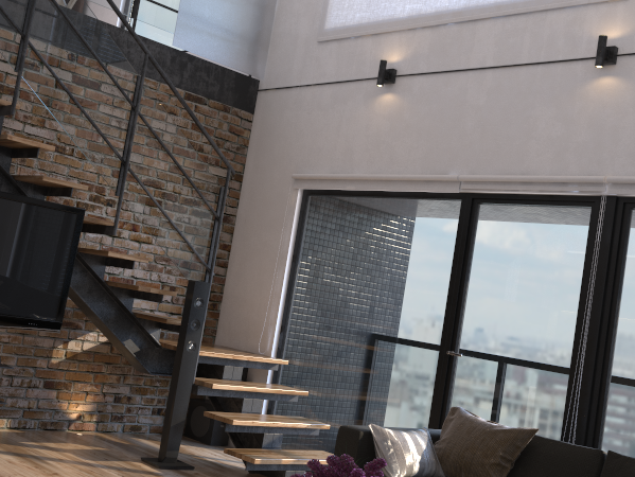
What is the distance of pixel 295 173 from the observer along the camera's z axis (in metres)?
7.29

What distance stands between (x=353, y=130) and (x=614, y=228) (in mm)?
2238

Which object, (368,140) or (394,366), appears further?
(368,140)

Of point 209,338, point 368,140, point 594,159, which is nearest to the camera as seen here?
point 594,159

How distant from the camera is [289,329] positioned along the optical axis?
23.4ft

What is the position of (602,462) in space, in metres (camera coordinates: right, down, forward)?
(1.40, 1.10, 4.64)

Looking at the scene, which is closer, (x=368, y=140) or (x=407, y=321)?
(x=407, y=321)

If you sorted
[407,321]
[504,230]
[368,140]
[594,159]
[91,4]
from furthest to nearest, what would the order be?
[91,4] > [368,140] > [407,321] > [504,230] > [594,159]

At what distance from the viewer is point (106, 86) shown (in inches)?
226

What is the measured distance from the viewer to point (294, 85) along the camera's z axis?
748 cm

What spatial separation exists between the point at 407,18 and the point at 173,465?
3.47 meters

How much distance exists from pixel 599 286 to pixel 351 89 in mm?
2553

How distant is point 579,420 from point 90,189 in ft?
12.2

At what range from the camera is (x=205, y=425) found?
7239 millimetres

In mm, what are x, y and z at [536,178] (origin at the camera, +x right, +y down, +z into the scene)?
(1317, -360, 5649)

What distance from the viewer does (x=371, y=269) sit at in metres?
6.64

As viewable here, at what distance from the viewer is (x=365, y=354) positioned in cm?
655

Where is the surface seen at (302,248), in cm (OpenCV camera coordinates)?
(-11, 8, 719)

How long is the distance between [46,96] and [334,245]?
243 centimetres

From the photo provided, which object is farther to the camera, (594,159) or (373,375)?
(373,375)

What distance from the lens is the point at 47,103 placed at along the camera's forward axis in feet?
17.9

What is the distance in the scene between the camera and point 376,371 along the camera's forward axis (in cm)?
645

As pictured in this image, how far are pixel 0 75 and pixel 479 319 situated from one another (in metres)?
3.54
